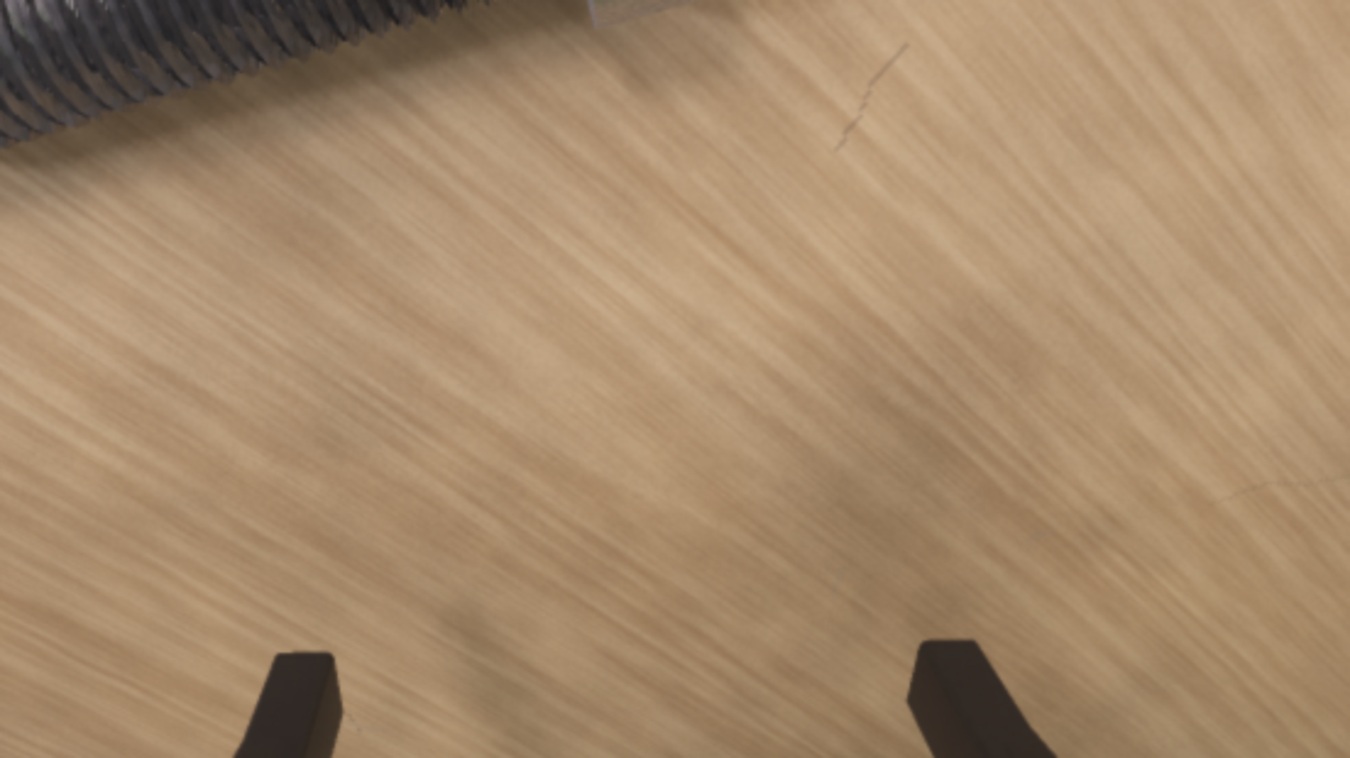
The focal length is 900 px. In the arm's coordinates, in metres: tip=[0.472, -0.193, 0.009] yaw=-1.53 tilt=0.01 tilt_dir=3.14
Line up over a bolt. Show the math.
Bolt: pixel (223, 1)
Spot straight below the gripper: (606, 492)
Gap right in the picture ≈ -0.046 m
Gap up in the picture ≈ 0.082 m
Picture right, in the arm's axes = (cos(yaw), sin(yaw)) = (cos(-1.53), sin(-1.53)) = (0.041, -0.999)
Picture up, in the arm's axes = (-sin(yaw), cos(yaw)) = (0.999, 0.041)
Move = gap right * picture right + gap up * picture up = -0.046 * (0.041, -0.999) + 0.082 * (0.999, 0.041) = (0.080, 0.049) m
New position = tip + move = (0.472, -0.193) + (0.080, 0.049) = (0.552, -0.144) m
Distance to move = sqrt(0.080^2 + 0.049^2) = 0.094 m
Lined up before the move (within 0.02 m)? 0.094 >= 0.02, so no
